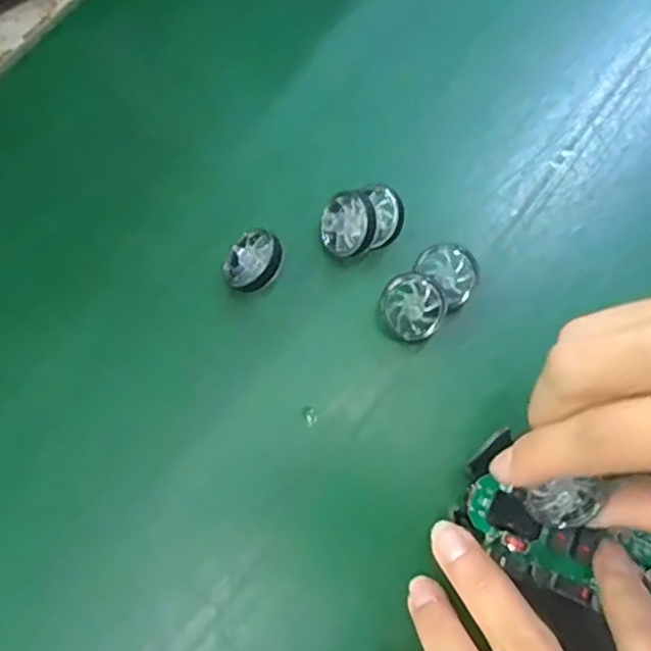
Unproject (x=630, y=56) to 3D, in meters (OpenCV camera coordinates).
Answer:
(0.146, -0.129, 0.308)

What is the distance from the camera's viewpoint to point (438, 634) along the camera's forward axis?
20.8 cm

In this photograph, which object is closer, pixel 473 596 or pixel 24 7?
pixel 473 596

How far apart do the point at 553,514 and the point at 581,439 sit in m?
0.043

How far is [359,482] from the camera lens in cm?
54.5

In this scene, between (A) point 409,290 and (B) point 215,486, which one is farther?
(B) point 215,486

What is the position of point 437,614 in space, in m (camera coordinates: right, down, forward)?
(0.037, 0.096, 0.214)

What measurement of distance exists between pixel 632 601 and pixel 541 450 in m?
0.066

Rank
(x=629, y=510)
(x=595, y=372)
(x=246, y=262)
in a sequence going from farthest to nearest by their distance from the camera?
(x=246, y=262)
(x=629, y=510)
(x=595, y=372)

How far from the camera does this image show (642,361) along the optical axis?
171mm

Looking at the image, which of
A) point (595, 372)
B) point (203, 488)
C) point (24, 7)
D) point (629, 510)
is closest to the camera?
point (595, 372)

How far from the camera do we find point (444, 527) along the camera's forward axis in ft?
0.747

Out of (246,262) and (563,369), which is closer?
(563,369)

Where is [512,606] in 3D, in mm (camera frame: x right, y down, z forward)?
(58, 87, 200)

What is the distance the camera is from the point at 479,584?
0.687 feet

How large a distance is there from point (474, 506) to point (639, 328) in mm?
98

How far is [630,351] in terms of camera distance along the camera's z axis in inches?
6.73

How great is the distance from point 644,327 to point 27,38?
0.950 feet

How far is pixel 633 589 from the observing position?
21.5 centimetres

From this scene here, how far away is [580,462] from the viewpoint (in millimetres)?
181

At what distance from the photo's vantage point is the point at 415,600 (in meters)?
0.223

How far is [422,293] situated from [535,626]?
123 mm
